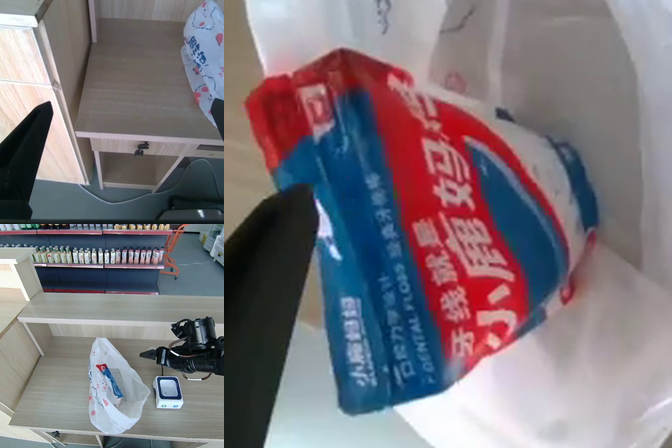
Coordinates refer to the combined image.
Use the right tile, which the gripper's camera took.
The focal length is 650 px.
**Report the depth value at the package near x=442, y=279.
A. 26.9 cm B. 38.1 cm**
A.

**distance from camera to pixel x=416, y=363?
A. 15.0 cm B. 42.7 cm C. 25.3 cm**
C.

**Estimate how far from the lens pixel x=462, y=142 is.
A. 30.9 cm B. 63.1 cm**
A.

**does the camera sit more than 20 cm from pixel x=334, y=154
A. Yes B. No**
A.

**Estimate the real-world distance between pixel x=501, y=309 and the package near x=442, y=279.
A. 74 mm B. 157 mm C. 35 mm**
C.

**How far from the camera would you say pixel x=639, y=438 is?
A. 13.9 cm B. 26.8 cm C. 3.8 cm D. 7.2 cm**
B.

